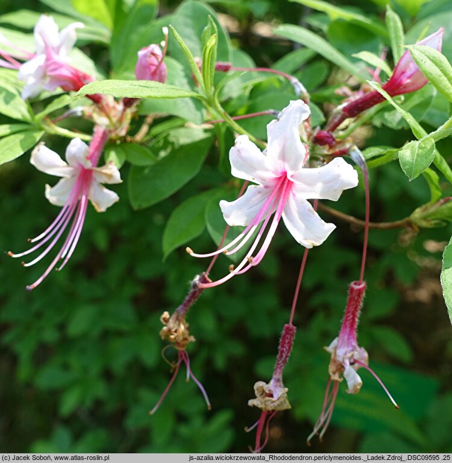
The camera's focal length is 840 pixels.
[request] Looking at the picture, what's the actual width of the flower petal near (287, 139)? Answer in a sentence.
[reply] The real width of the flower petal near (287, 139) is roughly 1.0 centimetres.
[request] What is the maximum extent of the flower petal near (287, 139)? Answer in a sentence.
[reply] Tip to tip, the flower petal near (287, 139) measures about 2.1 centimetres.
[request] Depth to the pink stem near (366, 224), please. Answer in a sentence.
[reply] The distance between the camera and the pink stem near (366, 224) comes out to 25.3 centimetres.
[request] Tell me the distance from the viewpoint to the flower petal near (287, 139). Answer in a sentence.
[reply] In this image, the depth of the flower petal near (287, 139) is roughly 22.7 centimetres.
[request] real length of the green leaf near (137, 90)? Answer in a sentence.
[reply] The estimate for the length of the green leaf near (137, 90) is 3.3 centimetres.
